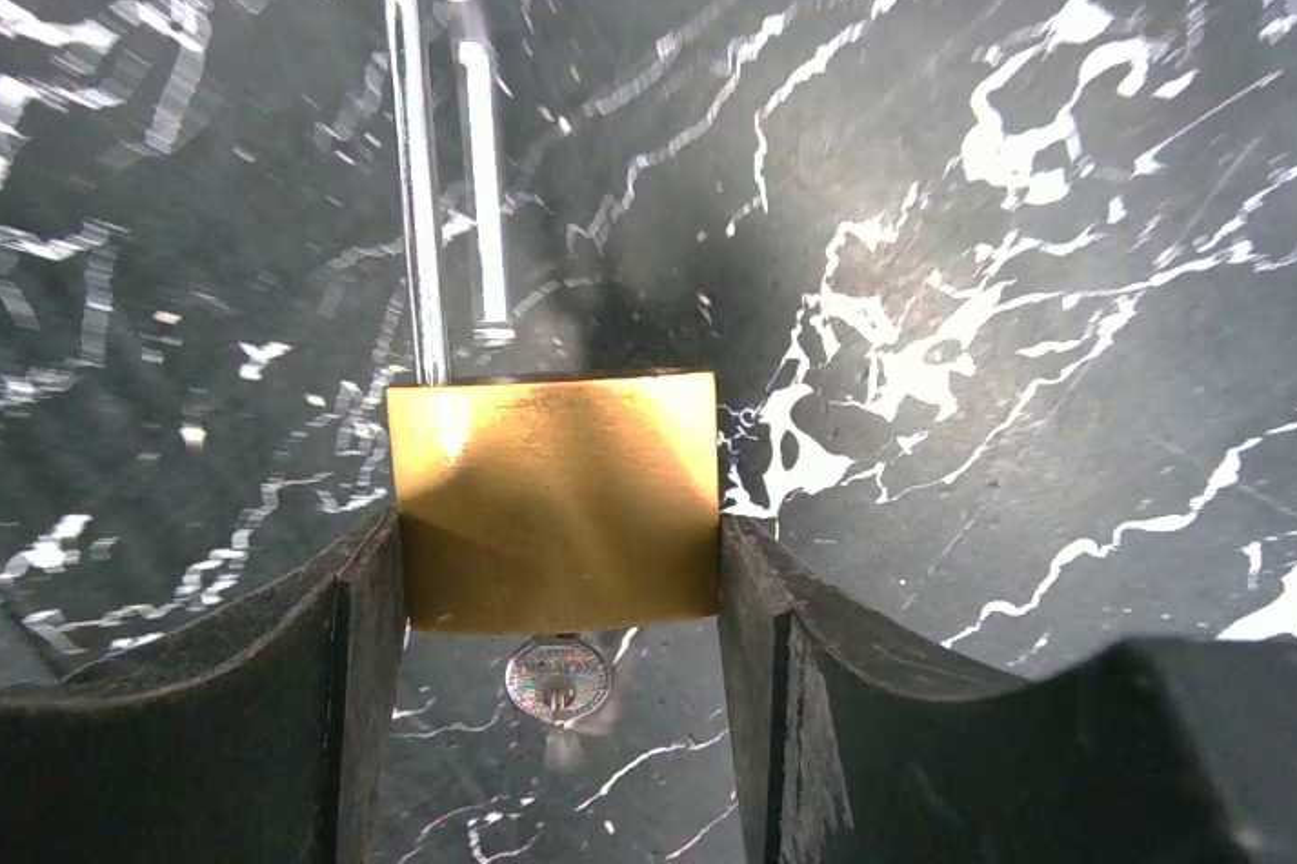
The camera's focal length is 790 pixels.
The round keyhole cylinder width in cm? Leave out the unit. 1.9
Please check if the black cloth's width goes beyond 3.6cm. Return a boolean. not in view
